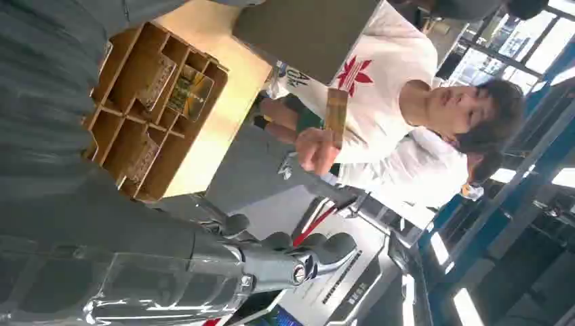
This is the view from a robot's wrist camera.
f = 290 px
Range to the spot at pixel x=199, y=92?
33.8 centimetres.
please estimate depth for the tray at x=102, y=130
31.9 centimetres.
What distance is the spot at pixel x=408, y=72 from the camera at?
86.3 centimetres.
